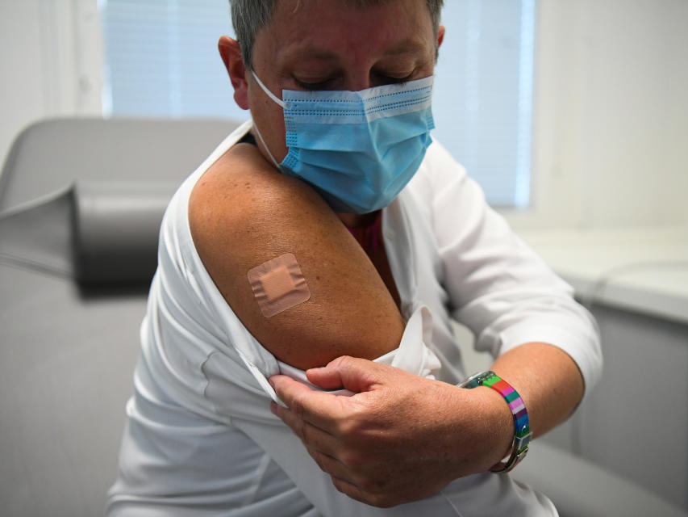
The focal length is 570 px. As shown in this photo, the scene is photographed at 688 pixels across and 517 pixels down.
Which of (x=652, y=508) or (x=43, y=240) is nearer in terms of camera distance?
(x=652, y=508)

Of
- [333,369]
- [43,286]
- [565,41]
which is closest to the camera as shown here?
[333,369]

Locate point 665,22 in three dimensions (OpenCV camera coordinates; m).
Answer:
(1.33, -0.98, 2.39)

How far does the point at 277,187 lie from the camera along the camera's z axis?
63cm

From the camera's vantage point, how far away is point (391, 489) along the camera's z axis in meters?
0.56

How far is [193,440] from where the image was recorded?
28.0 inches

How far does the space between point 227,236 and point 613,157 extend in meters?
2.24

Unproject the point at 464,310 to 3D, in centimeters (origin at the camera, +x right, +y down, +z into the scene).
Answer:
(21, 9, 99)

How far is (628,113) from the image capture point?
2417mm

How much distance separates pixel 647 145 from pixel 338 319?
2331mm

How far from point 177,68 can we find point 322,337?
1.67 metres

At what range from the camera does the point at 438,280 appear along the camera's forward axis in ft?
3.19

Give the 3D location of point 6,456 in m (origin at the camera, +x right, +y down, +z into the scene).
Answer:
(-0.59, 0.35, 1.00)

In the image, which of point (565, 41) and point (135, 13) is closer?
point (135, 13)

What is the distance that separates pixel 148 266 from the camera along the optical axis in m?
1.23

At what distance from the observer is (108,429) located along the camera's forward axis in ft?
3.60

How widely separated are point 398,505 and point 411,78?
1.59ft

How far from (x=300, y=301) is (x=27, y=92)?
1.58 meters

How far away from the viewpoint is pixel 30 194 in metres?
1.27

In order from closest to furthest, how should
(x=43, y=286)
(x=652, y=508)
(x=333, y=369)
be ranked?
1. (x=333, y=369)
2. (x=652, y=508)
3. (x=43, y=286)

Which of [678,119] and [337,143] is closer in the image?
[337,143]

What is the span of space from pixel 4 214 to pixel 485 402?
1.09 metres

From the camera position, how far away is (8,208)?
1.23m
